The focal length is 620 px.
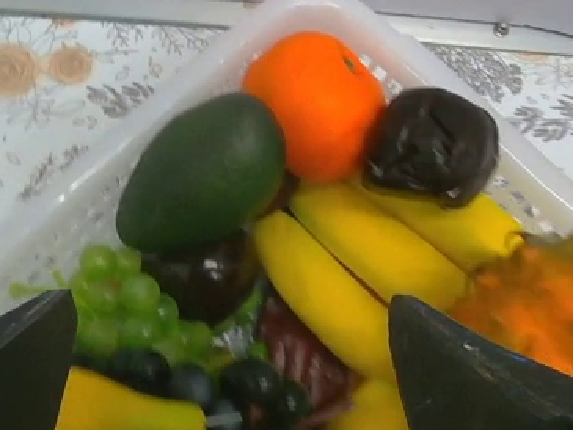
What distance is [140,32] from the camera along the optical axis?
1.346 ft

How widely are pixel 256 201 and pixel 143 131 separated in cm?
6.6

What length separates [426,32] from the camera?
454 millimetres

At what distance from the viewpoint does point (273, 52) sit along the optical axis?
29.8 cm

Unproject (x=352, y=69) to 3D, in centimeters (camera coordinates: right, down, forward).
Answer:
(3.1, -6.9, 29.9)

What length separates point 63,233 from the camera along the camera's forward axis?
0.921 feet

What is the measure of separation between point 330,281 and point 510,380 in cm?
22.6

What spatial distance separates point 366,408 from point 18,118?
0.28 meters

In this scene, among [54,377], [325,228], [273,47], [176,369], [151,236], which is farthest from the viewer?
[325,228]

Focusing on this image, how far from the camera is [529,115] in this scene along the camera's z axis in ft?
1.43

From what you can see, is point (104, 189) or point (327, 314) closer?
point (104, 189)

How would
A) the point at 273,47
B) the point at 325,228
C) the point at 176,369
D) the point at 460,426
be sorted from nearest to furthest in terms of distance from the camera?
the point at 460,426, the point at 176,369, the point at 273,47, the point at 325,228

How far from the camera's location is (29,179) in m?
0.38

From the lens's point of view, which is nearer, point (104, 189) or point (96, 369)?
point (96, 369)

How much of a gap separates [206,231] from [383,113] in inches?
3.84

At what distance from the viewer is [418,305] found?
0.14 meters

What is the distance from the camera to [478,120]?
275 mm

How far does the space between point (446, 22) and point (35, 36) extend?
11.43 inches

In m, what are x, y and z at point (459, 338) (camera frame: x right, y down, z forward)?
(0.031, 0.022, 0.114)

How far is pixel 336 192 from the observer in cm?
32.6

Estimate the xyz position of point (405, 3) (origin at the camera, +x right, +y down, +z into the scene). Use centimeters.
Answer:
(8.4, -14.9, 44.7)

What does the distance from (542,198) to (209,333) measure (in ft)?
0.58
